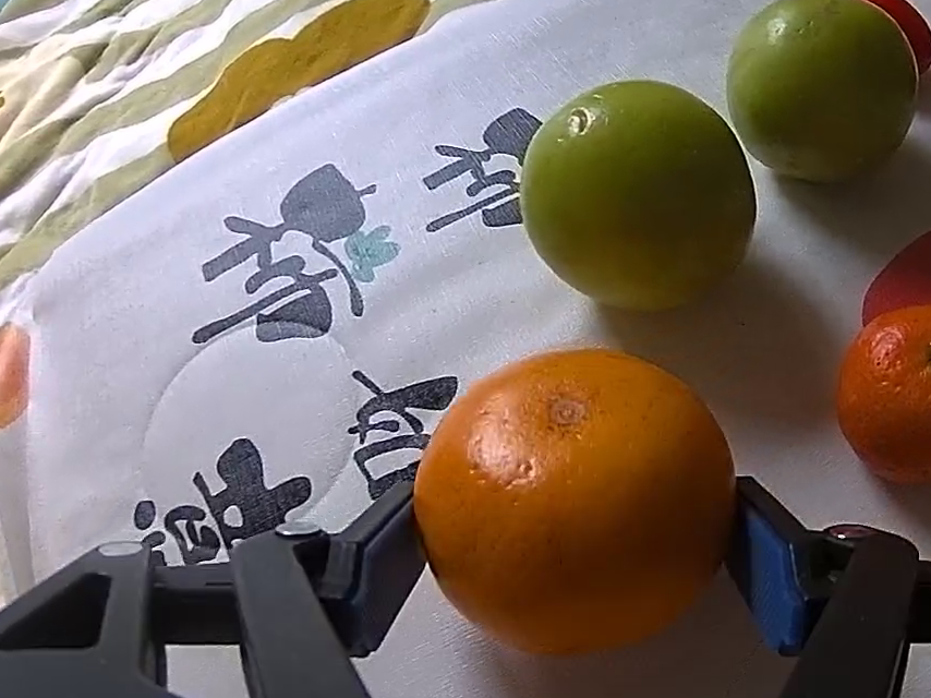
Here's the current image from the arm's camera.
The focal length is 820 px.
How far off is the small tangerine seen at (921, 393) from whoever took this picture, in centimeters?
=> 15.1
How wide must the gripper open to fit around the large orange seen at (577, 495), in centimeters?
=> 5.4
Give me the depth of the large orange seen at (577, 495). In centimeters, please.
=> 12.5
